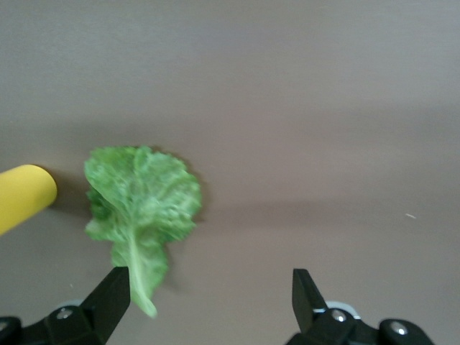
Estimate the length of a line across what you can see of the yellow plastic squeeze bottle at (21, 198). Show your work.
Actual size ≈ 4.6 cm
Edges: (5, 172), (32, 215)
Apparent size = √((32 - 5)² + (215 - 172)²) = 51 px
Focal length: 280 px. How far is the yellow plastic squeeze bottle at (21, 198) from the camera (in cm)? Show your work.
Depth = focal length · actual size / apparent size = 280 · 4.6 / 51 = 25.3 cm
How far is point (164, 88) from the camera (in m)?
0.247
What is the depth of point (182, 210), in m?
0.269
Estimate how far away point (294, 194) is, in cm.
27.1
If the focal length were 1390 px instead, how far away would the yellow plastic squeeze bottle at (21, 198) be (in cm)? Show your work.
Depth = focal length · actual size / apparent size = 1390 · 4.6 / 51 = 125.4 cm
